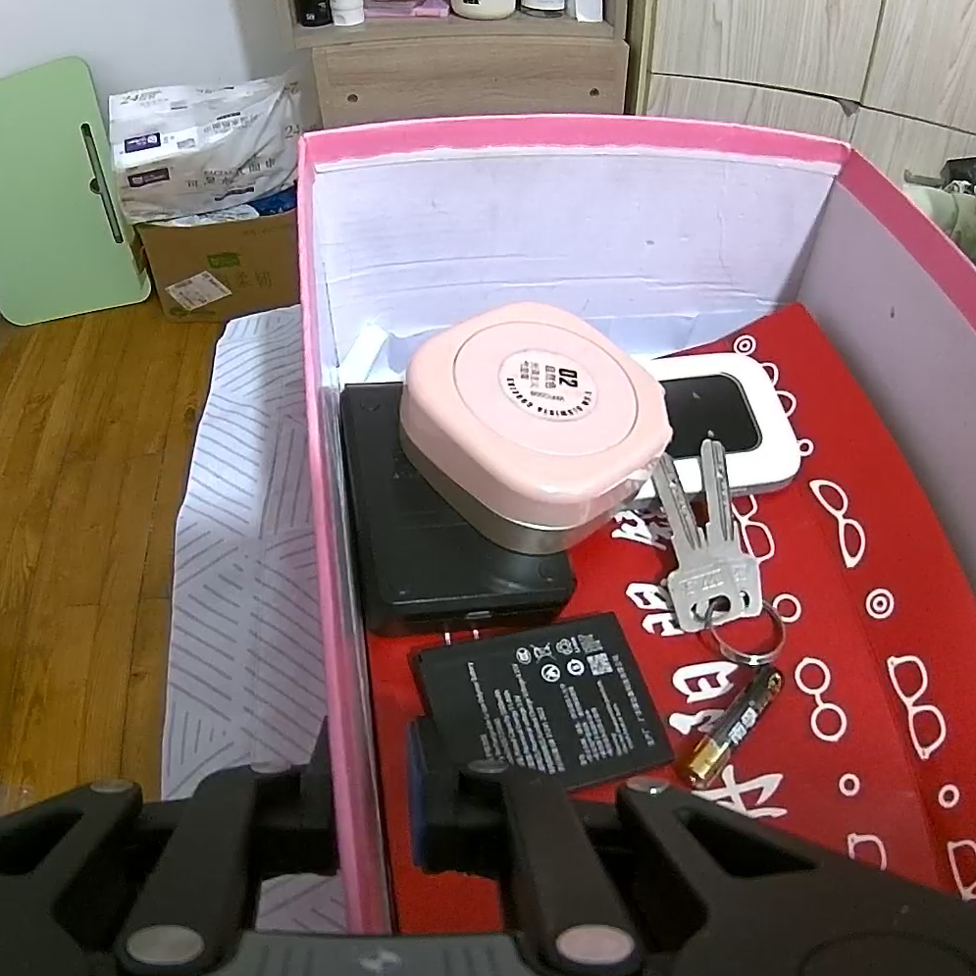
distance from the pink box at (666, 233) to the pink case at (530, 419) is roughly 11.2 centimeters
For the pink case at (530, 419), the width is 7.3 centimeters.
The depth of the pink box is 24.0 centimeters.
